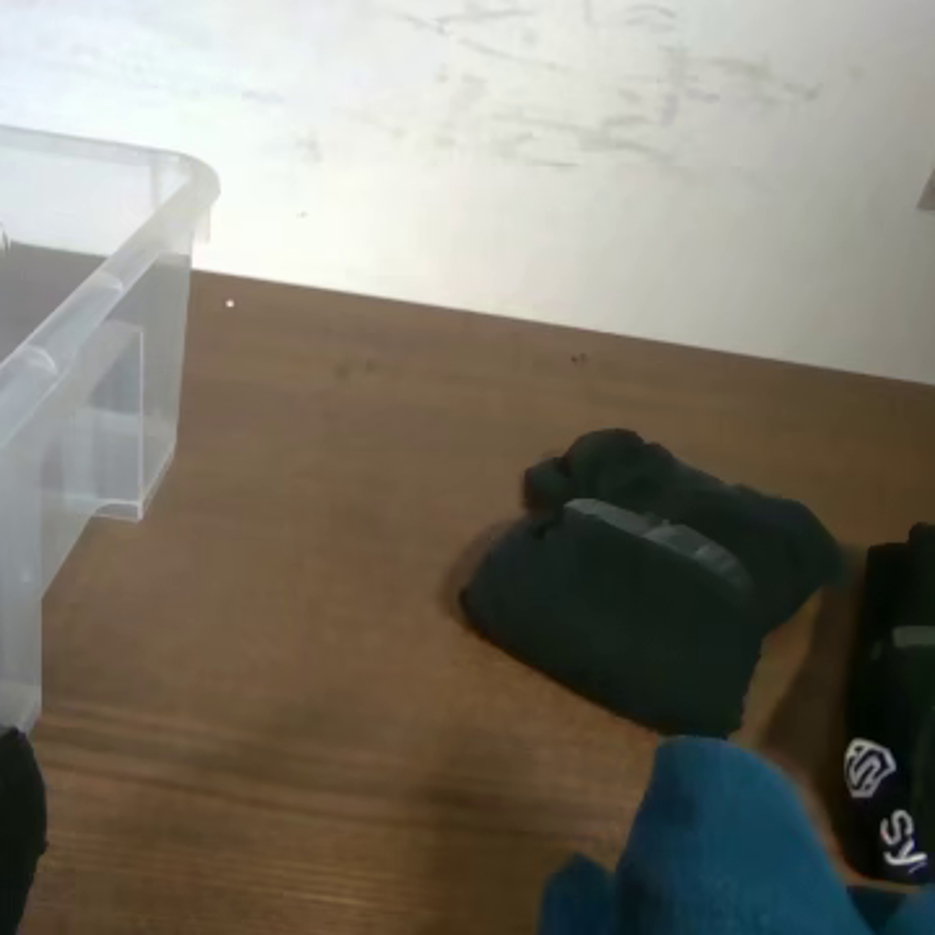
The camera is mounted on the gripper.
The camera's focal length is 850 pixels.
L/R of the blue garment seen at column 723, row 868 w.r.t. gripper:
right
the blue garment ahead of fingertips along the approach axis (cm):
3.9
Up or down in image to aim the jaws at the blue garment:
down
